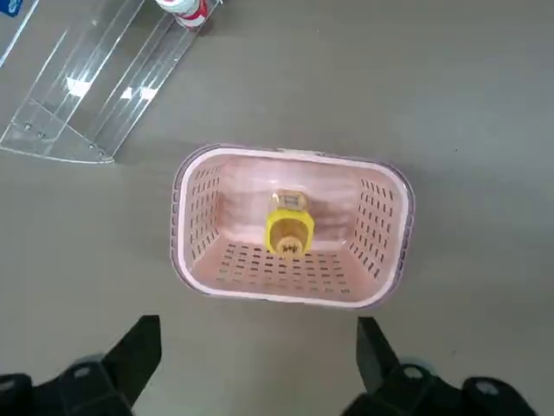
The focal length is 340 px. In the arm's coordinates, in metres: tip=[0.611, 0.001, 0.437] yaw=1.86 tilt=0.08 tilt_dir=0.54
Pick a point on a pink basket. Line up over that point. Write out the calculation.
Pink basket: at (360, 199)
Where the gripper would land: (272, 191)
Error right in the image ≈ 0.147 m
Error up in the image ≈ -0.012 m
Image right, in the arm's axes = (cos(yaw), sin(yaw)) = (cos(1.86), sin(1.86)) = (-0.285, 0.958)
Image up, in the arm's axes = (-sin(yaw), cos(yaw)) = (-0.958, -0.285)
Move = error right × image right + error up × image up = 0.147 × (-0.285, 0.958) + (-0.012) × (-0.958, -0.285) = (-0.030, 0.144) m
Goal = tip + move = (0.611, 0.001) + (-0.030, 0.144) = (0.581, 0.145) m
Distance to move = √((-0.030)² + 0.144²) = 0.147 m
Already lined up (within 0.02 m)? 0.147 ≥ 0.02, so no
